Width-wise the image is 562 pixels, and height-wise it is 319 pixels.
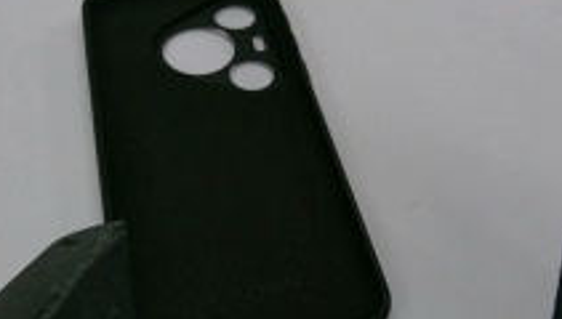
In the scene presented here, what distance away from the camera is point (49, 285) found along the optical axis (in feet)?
0.247

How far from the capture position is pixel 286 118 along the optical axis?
219mm

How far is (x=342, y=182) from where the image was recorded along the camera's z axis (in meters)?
0.196

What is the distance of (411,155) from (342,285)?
0.062m

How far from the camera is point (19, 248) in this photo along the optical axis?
0.594 ft

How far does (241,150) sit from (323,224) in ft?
0.138

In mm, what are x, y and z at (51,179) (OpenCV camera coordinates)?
(-78, 7, 199)

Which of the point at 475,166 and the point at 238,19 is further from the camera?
the point at 238,19

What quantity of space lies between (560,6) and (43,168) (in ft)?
0.773

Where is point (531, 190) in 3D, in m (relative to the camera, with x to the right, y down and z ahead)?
(0.090, 0.011, 0.205)

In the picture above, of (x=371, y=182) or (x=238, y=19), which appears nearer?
(x=371, y=182)

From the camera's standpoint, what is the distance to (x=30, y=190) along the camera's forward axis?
0.642ft

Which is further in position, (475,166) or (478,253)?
(475,166)

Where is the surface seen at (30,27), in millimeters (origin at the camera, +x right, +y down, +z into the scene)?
(-103, -54, 247)

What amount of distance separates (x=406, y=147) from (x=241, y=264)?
0.258ft

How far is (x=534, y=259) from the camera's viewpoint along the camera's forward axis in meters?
0.187

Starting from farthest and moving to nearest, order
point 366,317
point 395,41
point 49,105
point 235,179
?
point 395,41
point 49,105
point 235,179
point 366,317

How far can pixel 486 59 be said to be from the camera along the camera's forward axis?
248 millimetres

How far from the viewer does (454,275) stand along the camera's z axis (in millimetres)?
182

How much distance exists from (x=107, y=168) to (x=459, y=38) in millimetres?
158

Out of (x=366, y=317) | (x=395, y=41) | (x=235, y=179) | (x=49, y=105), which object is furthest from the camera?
(x=395, y=41)

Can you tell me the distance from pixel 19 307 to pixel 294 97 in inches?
6.54

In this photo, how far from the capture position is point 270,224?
0.620ft
